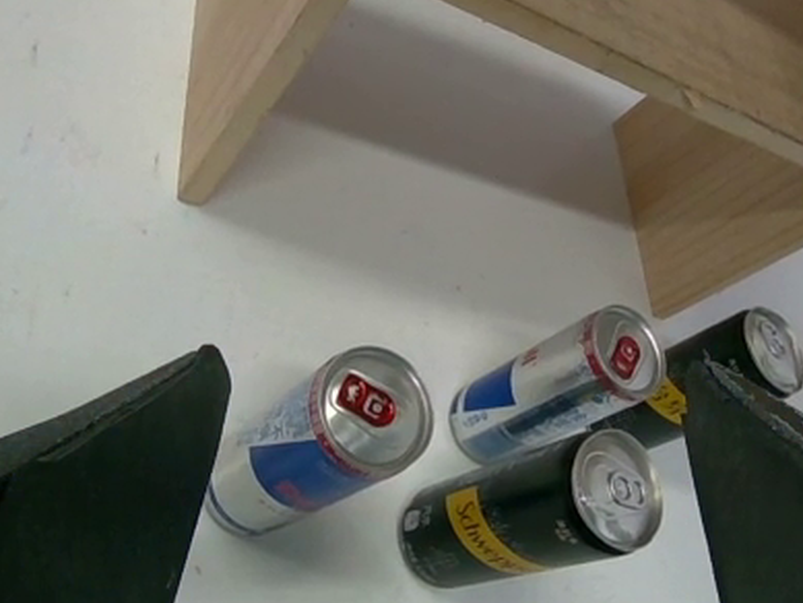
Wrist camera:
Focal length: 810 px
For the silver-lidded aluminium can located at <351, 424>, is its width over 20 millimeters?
Yes.

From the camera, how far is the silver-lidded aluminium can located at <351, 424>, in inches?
12.3 inches.

